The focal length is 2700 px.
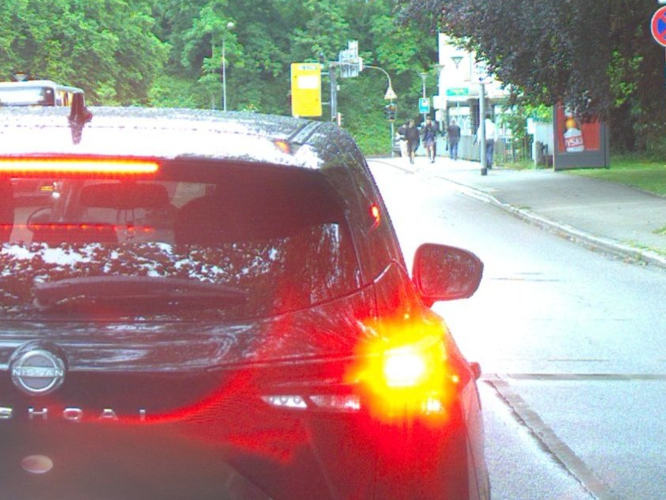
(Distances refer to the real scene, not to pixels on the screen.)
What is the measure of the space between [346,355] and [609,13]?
5274cm

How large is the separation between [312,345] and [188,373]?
25cm

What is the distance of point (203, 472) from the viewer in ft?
16.8

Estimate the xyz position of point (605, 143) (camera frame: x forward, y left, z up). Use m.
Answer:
(74.45, -7.50, 2.91)

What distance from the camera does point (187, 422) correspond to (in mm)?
5109

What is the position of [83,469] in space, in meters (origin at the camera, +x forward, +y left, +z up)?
(5.12, 0.47, -0.41)

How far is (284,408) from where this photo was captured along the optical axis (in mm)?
5239

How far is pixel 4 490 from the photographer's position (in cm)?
512

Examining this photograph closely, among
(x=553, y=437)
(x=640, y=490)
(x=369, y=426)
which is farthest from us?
(x=553, y=437)

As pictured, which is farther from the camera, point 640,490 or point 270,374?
point 640,490

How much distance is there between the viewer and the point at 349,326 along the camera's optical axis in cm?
520

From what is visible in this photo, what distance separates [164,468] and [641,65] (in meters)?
66.0

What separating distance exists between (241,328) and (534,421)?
9762mm

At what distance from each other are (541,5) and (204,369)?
50.6 metres

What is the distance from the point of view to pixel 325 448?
5166mm

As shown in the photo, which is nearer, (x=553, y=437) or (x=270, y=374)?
(x=270, y=374)

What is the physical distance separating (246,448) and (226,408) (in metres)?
0.09

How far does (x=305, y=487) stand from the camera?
5165 millimetres

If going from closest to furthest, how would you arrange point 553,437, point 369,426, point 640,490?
point 369,426 < point 640,490 < point 553,437

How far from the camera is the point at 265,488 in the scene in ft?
17.0

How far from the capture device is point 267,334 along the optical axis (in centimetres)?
515

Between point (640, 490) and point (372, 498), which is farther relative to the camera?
point (640, 490)

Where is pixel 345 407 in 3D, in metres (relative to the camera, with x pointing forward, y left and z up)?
(5.21, -0.02, -0.30)
